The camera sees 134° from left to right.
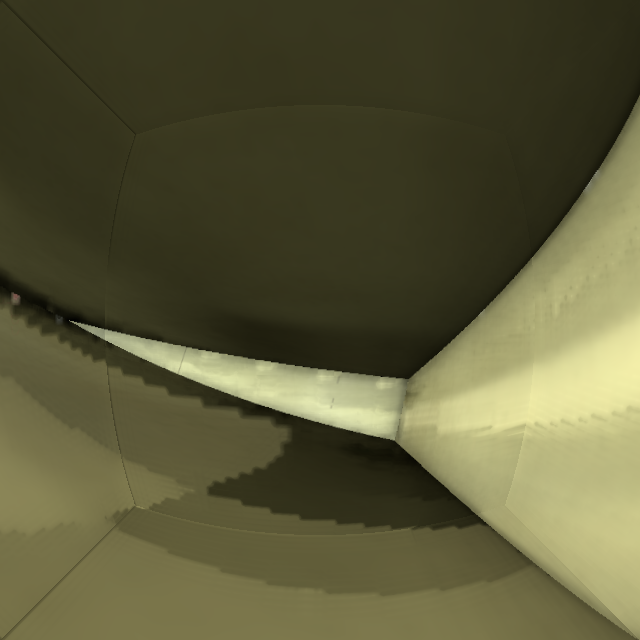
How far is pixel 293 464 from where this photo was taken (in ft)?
0.49

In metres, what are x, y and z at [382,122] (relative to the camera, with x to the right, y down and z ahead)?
(0.019, -0.060, 0.067)

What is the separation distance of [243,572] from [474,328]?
209mm

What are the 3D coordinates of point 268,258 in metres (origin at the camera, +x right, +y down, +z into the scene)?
(-0.031, -0.037, 0.162)

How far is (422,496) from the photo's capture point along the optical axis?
128 mm

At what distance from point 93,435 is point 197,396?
279mm

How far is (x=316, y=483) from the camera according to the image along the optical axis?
0.402 ft

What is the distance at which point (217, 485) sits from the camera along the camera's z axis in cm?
8.4

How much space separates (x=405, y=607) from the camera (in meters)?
0.03

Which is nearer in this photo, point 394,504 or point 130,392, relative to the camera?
point 394,504

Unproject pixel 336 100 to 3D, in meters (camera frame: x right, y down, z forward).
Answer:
(0.005, -0.064, 0.062)

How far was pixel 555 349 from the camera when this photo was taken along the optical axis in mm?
78

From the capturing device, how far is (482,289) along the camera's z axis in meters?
0.15

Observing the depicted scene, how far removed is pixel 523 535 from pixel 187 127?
19.0 centimetres

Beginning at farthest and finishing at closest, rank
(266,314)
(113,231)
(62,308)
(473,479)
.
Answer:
(62,308), (266,314), (113,231), (473,479)

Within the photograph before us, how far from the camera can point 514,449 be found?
89mm

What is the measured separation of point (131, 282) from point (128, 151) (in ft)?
0.66

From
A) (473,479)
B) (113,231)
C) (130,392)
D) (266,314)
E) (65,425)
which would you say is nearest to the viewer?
(65,425)

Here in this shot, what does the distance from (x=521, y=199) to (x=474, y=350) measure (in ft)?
0.42

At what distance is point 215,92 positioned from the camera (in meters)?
0.06

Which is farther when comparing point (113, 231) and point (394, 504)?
point (113, 231)

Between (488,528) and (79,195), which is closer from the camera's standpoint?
(488,528)

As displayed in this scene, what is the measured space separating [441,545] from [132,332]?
0.80 m
